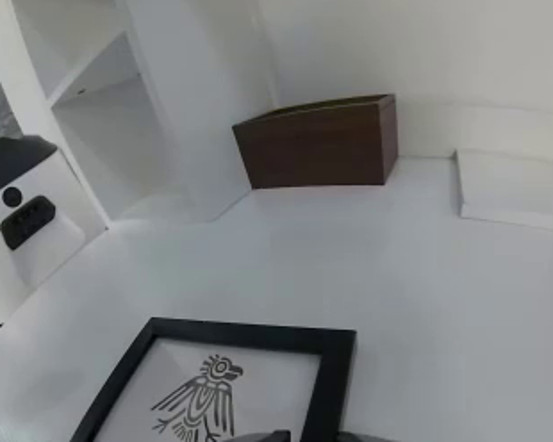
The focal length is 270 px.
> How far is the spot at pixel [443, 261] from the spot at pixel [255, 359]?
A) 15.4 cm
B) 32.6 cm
A
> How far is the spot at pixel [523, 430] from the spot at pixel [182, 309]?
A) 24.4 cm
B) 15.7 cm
A
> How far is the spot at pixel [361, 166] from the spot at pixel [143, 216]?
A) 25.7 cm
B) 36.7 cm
B
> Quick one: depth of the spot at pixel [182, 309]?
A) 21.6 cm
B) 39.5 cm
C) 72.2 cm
A
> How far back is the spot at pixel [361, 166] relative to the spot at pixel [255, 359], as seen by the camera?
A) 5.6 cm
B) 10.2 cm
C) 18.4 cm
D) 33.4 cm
C
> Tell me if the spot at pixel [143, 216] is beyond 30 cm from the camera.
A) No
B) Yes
B
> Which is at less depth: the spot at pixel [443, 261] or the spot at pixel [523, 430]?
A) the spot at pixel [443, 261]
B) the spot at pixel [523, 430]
B
